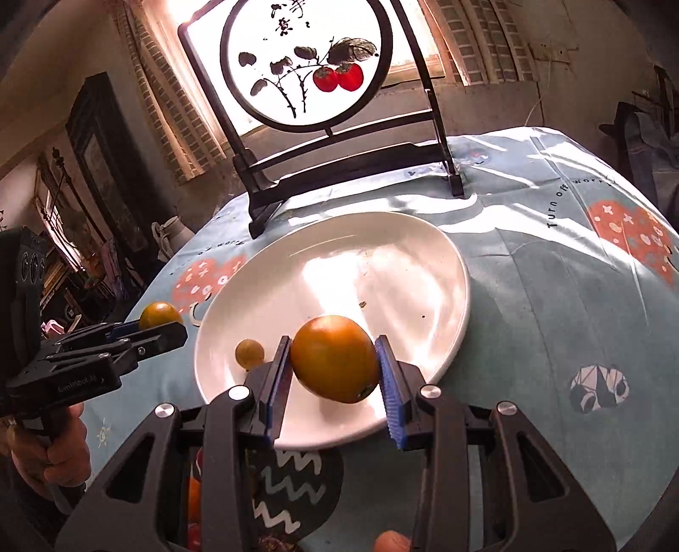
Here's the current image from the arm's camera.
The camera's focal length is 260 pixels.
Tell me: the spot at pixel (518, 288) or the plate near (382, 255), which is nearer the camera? The spot at pixel (518, 288) is the nearer one.
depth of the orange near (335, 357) 10.0 cm from the camera.
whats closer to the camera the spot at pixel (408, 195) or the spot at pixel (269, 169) The closer one is the spot at pixel (408, 195).
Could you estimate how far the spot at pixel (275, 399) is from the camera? 7.8 cm.
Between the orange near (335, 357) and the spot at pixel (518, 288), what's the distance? Around 16.4 cm, point to point.
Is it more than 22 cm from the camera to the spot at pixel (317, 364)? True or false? false
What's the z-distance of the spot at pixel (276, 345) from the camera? The camera is 22.9 cm from the spot at pixel (276, 345).
